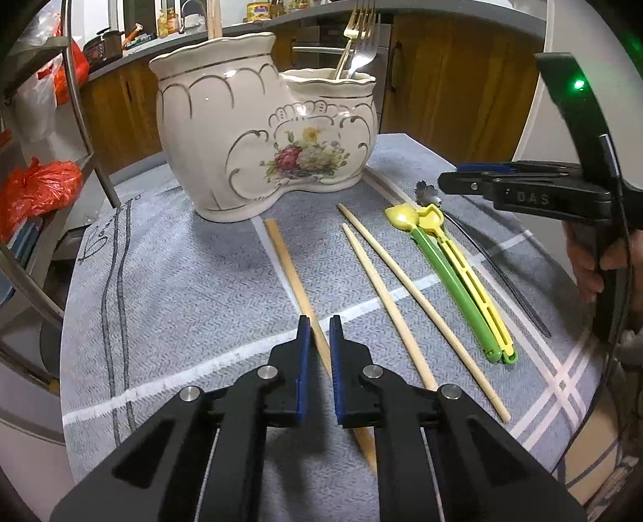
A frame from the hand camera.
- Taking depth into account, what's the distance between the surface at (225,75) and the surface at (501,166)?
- About 22.4 cm apart.
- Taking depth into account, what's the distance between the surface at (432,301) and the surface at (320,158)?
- About 12.7 cm apart.
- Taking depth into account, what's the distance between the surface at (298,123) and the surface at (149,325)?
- About 16.3 cm apart.
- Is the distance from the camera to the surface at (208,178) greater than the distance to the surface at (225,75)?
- Yes.
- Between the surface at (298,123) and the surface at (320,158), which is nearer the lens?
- That's the surface at (298,123).
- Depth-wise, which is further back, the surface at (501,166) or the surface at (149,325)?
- That would be the surface at (501,166).
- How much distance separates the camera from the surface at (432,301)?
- Estimated at 14.4 cm.
